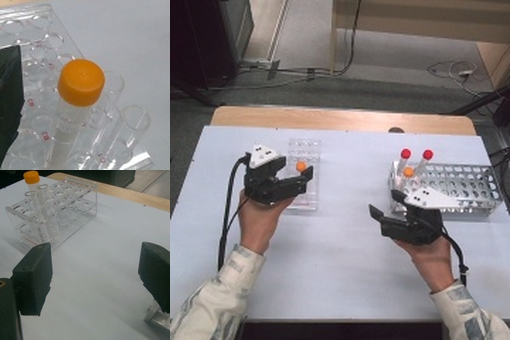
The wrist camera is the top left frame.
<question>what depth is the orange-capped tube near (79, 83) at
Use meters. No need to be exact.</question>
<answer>0.12</answer>
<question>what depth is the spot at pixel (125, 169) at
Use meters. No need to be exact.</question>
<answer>0.16</answer>
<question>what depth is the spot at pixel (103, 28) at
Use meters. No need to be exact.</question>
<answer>0.34</answer>
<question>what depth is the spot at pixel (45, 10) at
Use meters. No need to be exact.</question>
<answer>0.23</answer>
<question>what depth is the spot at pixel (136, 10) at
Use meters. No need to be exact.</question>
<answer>0.38</answer>
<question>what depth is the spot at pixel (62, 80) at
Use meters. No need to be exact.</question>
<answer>0.12</answer>
